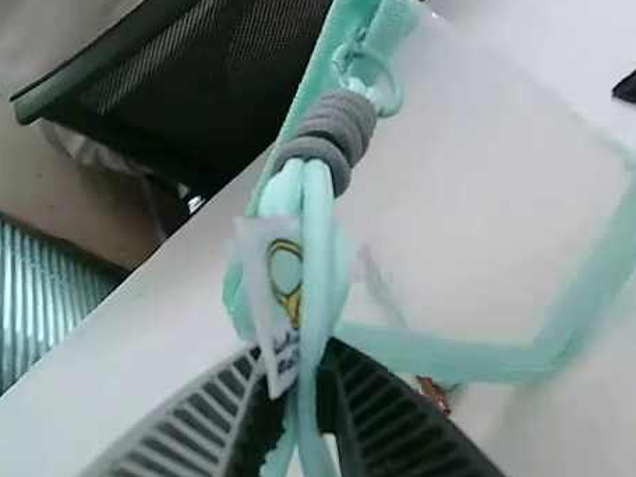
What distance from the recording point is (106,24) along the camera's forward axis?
59.7 cm

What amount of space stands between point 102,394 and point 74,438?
48mm

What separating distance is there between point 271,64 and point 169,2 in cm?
12.3

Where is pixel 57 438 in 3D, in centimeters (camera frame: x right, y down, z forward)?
(-25.5, 19.6, 62.1)

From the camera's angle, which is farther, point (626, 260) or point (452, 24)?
point (452, 24)

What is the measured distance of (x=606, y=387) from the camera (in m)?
0.323

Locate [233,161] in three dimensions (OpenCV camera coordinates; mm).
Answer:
(-104, -95, 776)

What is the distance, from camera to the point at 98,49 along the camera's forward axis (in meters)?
0.592

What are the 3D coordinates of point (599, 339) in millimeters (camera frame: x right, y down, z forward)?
(150, 54, 336)

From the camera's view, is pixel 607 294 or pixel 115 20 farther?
pixel 115 20

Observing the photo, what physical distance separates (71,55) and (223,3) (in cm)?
16.1

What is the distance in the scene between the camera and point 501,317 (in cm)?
37.2

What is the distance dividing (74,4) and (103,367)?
35.0 centimetres

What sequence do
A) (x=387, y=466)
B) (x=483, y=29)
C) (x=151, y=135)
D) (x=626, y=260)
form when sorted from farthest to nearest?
1. (x=151, y=135)
2. (x=483, y=29)
3. (x=626, y=260)
4. (x=387, y=466)

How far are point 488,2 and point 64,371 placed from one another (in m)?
0.548

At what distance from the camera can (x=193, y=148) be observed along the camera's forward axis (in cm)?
74.7

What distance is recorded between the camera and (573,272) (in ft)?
1.164

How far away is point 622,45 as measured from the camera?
0.410 meters

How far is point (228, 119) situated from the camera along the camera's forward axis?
0.704 metres

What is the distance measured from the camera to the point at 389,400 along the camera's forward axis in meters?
0.109

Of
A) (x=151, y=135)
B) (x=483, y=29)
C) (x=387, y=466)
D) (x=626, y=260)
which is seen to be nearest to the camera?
(x=387, y=466)

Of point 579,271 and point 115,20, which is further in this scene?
point 115,20

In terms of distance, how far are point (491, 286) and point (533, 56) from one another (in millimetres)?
183
